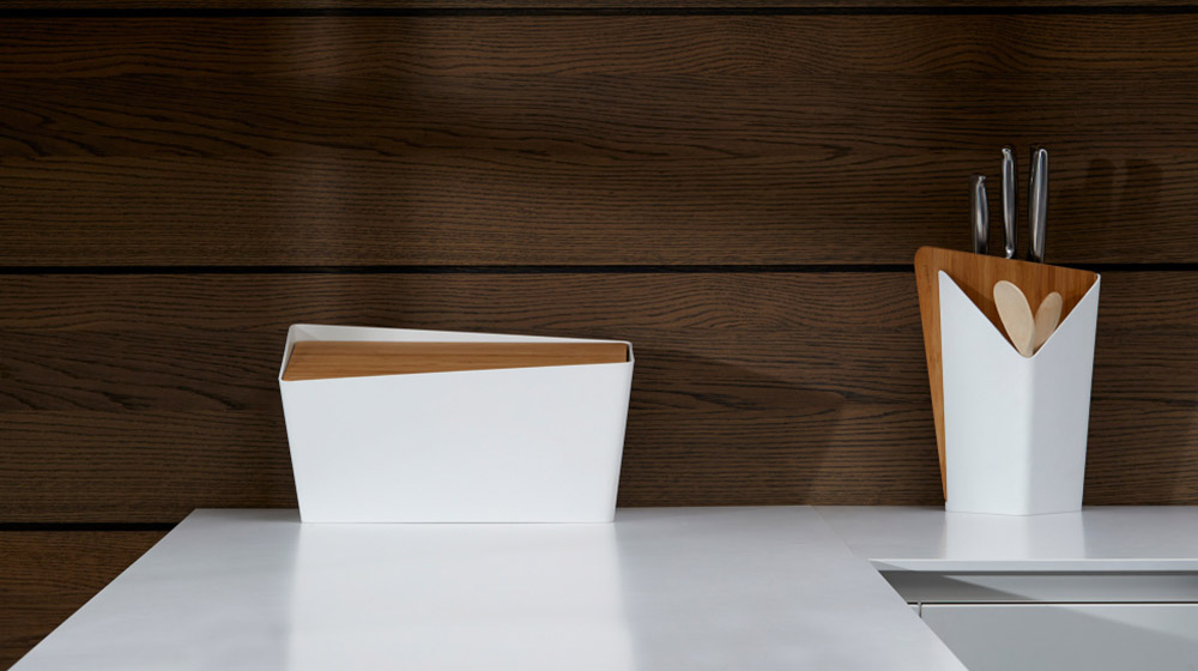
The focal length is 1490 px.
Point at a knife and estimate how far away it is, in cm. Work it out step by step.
Pixel: (1038, 204)
Endpoints: (1035, 261), (1039, 147)
Apparent size = √((1039 − 1035)² + (261 − 147)²) = 114 px
True size ≈ 12.2 cm
Depth = focal length × true size ÷ apparent size = 1490 × 12.2 ÷ 114 = 159.5 cm
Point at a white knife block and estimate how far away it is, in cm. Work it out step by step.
Pixel: (1015, 410)
Endpoints: (945, 273), (1022, 513)
Apparent size = √((1022 − 945)² + (513 − 273)²) = 252 px
True size ≈ 26.6 cm
Depth = focal length × true size ÷ apparent size = 1490 × 26.6 ÷ 252 = 157.3 cm
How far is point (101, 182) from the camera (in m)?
1.689
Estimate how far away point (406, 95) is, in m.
1.704
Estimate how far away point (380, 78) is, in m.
1.703
